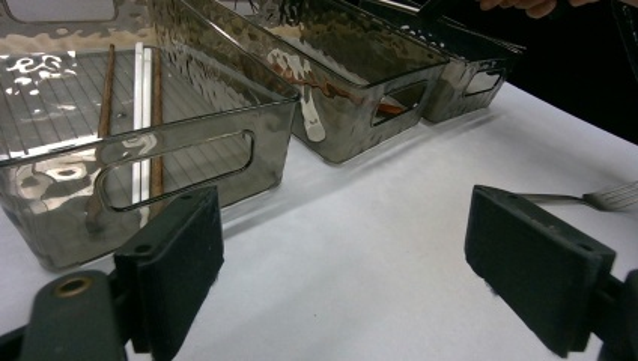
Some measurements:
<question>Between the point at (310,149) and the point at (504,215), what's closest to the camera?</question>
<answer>the point at (504,215)</answer>
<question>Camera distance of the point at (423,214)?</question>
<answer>26.3 centimeters</answer>
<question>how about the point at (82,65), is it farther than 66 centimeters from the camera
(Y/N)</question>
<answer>N</answer>
